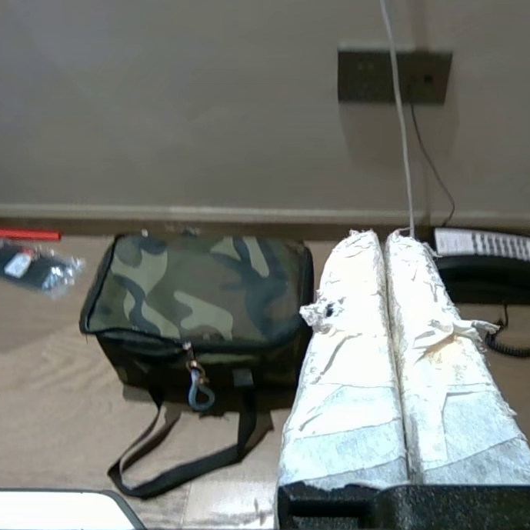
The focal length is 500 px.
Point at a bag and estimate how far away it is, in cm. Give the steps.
Pixel: (191, 318)
Opposite edges: (190, 479), (198, 236)
Apparent size = √((198 − 190)² + (479 − 236)²) = 243 px
Physical size ≈ 36.9 cm
Distance from the camera = focal length × physical size / apparent size = 500 × 36.9 / 243 = 75.9 cm
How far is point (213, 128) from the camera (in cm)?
86.9
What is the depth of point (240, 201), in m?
0.996
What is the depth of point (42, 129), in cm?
87.9
